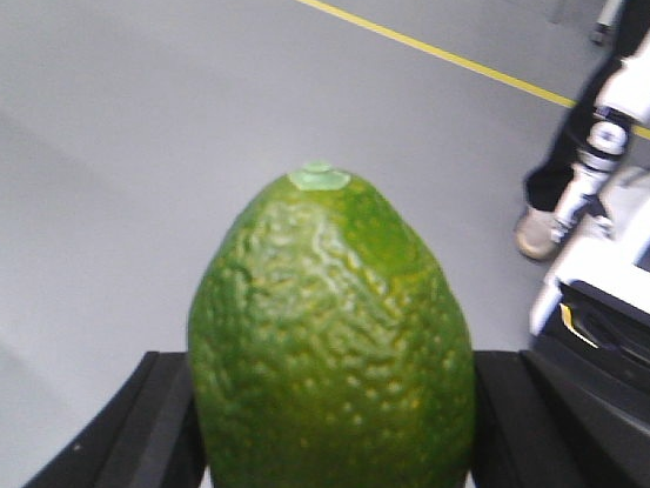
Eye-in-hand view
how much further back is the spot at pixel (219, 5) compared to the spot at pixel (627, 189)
1.32 m
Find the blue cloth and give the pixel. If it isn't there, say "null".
null
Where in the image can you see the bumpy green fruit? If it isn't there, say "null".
(333, 341)
